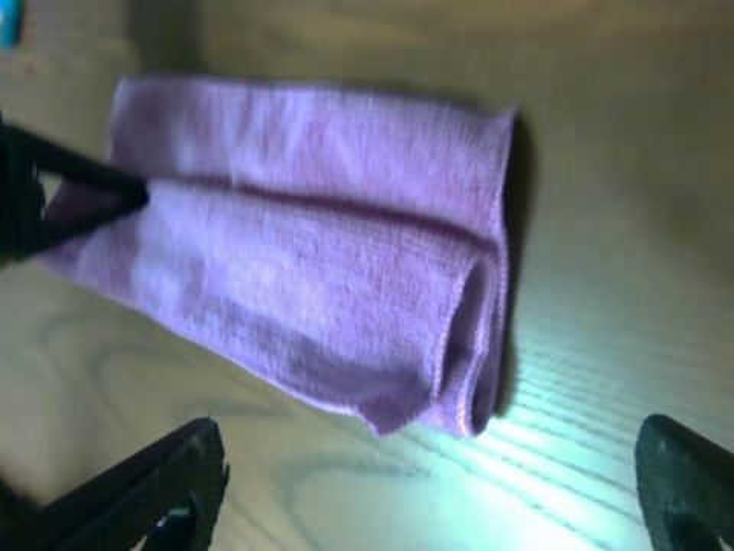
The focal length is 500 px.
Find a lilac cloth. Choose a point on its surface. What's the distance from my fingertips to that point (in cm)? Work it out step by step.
Where the fingertips would meet: pixel (422, 455), depth: about 9.5 cm
Lilac cloth: pixel (311, 251), depth: about 21.8 cm
Forward = object depth - fingertip depth = 21.8 - 9.5 = 12.3 cm
Right of the fingertips: about -4.9 cm
Down from the fingertips: about -4.4 cm
Total distance = sqrt(forward^2 + right^2 + down^2) = sqrt(12.3^2 + (-4.9)^2 + (-4.4)^2) = 14.0 cm
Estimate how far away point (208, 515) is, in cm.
8.8
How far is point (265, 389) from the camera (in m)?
0.26
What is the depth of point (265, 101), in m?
0.24
